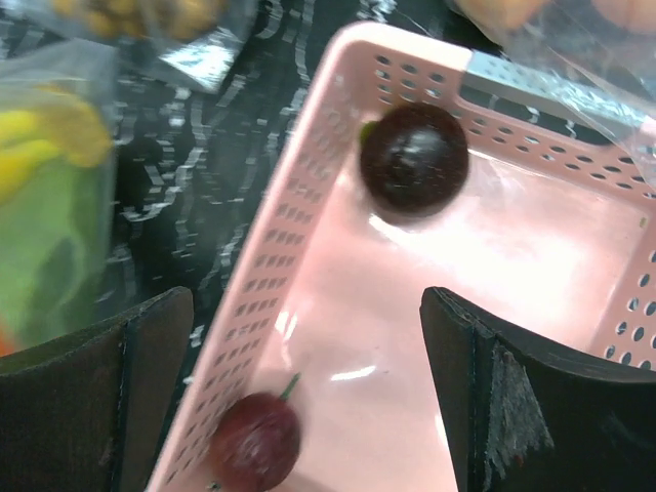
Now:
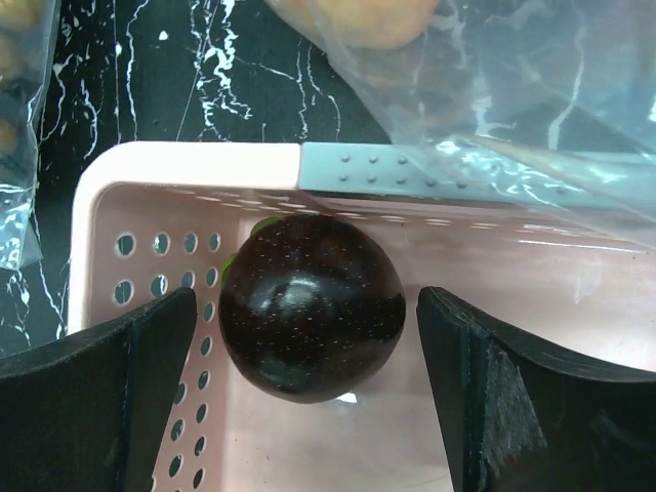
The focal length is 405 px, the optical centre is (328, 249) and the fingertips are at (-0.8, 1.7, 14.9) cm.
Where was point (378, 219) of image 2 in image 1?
[469, 123]
